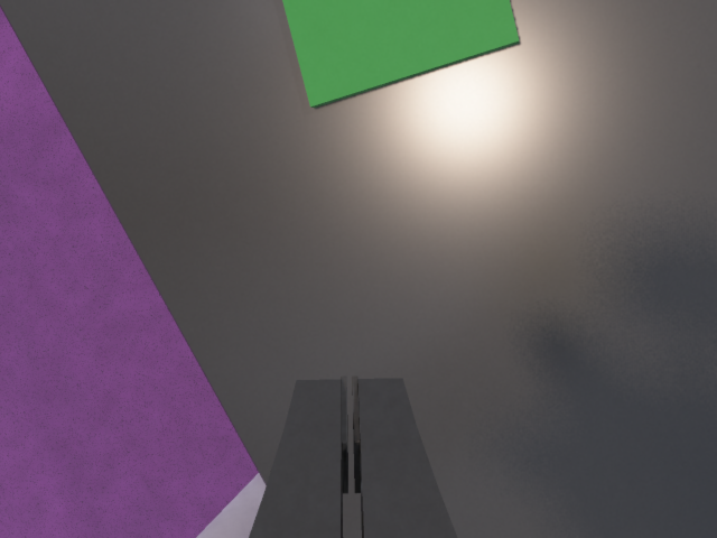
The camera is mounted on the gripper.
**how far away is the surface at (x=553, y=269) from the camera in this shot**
12.2 inches.

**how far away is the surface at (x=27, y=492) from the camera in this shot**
55.9 inches.

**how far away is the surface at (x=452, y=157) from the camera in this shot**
12.4 inches.

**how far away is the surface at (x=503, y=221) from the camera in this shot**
12.3 inches.

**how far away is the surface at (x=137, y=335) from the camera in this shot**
51.5 inches.

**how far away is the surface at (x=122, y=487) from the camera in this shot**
53.5 inches.

